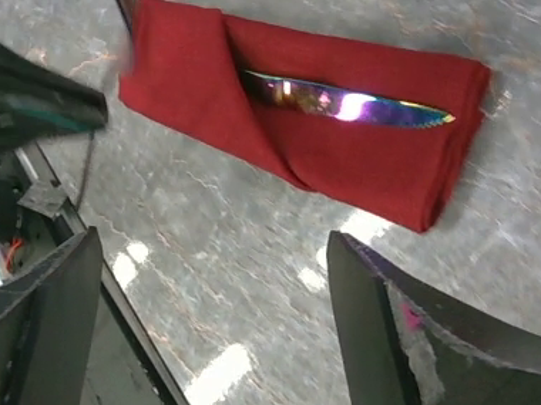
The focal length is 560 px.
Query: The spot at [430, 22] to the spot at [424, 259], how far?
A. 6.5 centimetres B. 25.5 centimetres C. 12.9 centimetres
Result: C
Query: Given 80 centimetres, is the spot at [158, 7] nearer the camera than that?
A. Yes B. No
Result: A
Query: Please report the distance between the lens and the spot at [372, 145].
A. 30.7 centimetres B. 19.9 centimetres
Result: A
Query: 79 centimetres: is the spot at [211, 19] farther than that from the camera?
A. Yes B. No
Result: B
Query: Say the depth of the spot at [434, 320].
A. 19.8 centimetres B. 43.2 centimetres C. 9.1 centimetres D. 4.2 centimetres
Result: C
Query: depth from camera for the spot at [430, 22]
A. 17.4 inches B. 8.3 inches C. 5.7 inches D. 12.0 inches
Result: D
